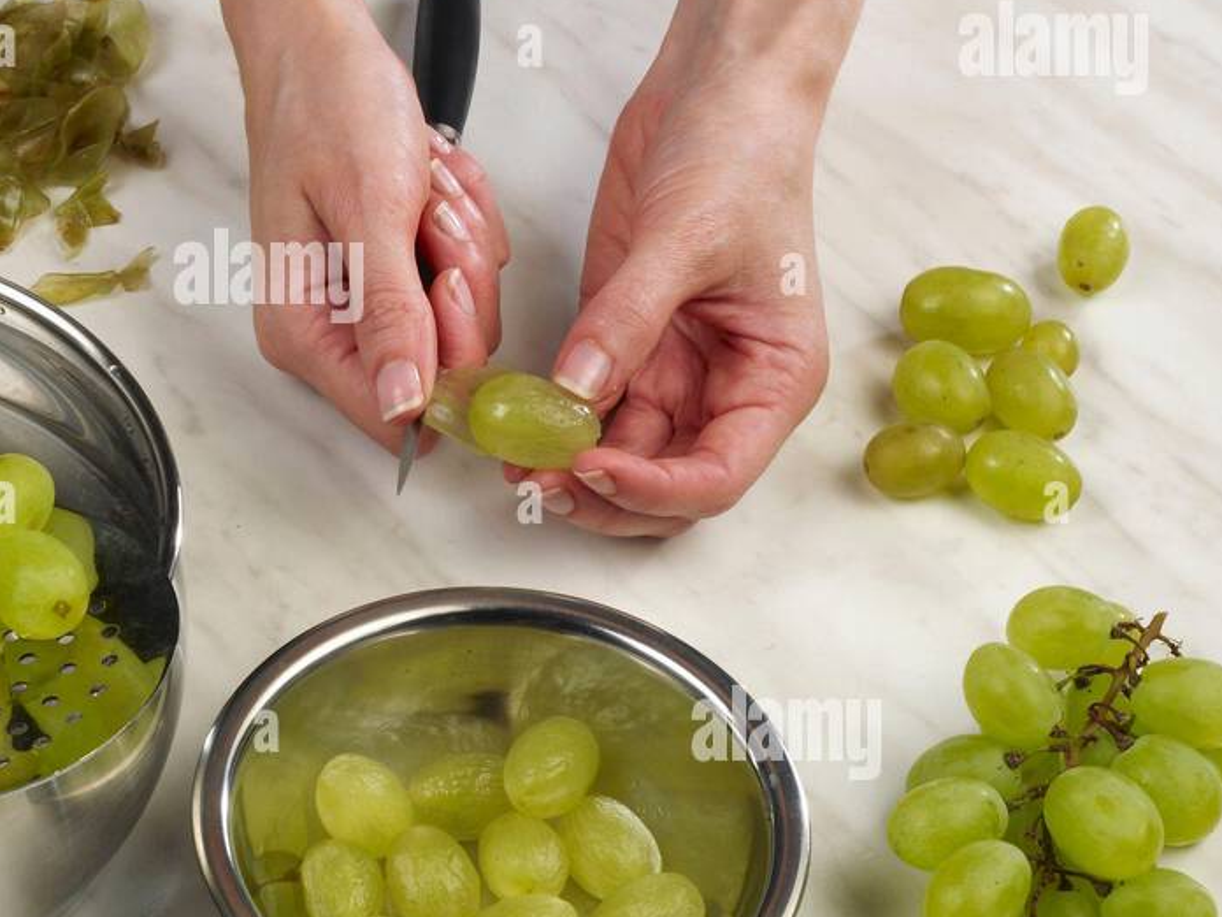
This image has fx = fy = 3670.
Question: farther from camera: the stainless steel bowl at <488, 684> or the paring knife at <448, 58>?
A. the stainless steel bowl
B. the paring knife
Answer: B

